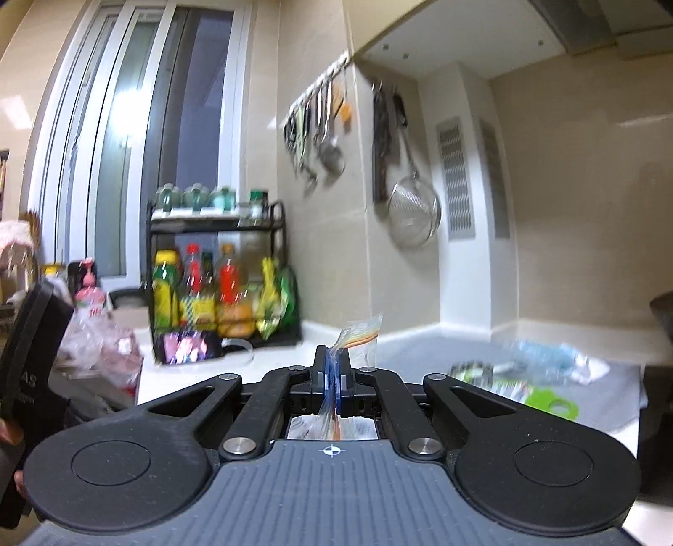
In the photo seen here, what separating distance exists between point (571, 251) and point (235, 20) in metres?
1.491

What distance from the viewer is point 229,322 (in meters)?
0.789

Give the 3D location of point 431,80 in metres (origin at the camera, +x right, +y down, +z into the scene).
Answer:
(0.267, -0.537, 0.704)

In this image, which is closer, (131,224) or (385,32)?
(385,32)

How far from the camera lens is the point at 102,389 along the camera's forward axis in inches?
21.87

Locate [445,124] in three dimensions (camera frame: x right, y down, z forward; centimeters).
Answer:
(28.6, -39.1, 69.8)

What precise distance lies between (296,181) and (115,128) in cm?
71.9

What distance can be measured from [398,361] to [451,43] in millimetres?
738

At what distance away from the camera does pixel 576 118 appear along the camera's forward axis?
0.514m

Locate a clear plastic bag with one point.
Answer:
(358, 331)

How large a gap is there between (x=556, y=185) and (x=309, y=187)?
649mm

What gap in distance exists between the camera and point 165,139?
3.051 ft

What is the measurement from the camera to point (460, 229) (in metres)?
0.704

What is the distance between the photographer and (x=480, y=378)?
469 mm

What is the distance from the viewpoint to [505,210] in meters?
0.690

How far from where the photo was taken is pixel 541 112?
1.938ft

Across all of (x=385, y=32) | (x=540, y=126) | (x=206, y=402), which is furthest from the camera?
(x=540, y=126)

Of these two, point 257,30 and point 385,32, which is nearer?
point 385,32
